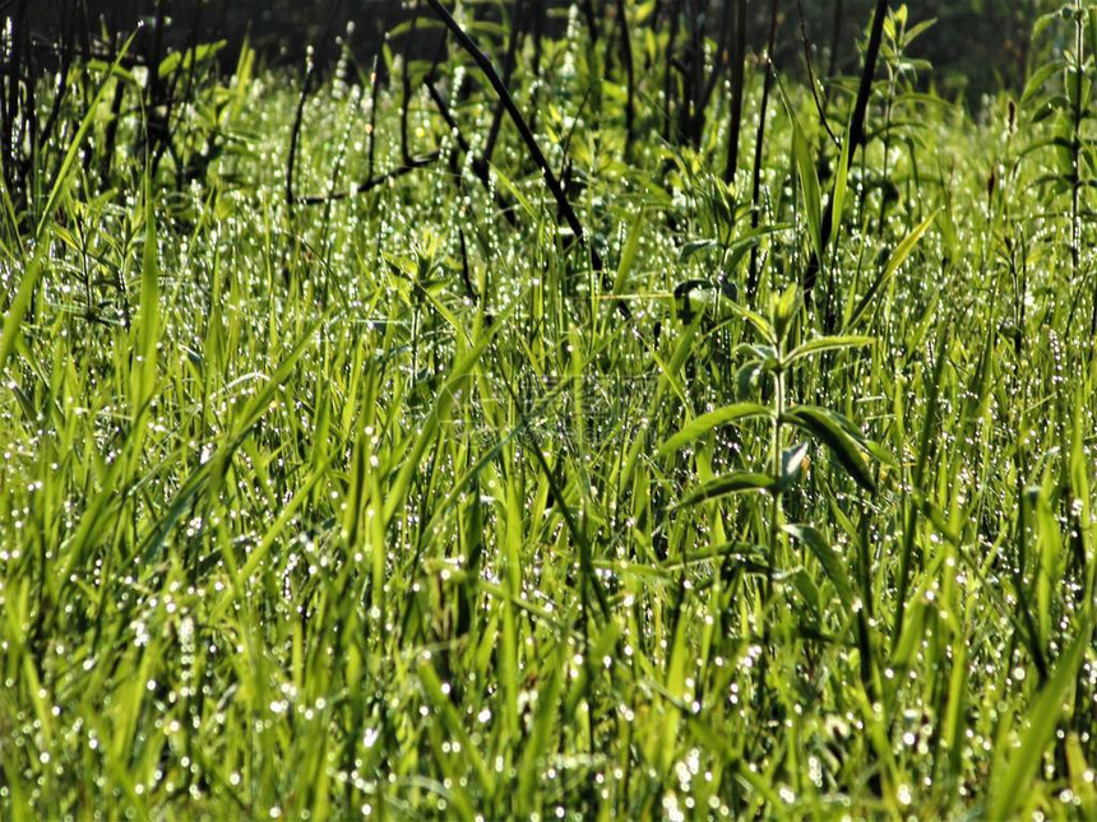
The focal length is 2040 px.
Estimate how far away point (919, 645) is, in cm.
99.6
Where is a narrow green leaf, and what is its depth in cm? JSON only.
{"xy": [809, 187], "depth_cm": 123.1}
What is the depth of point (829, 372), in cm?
132.2
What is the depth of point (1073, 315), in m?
1.444
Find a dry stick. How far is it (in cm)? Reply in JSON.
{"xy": [468, 151], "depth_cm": 159.7}
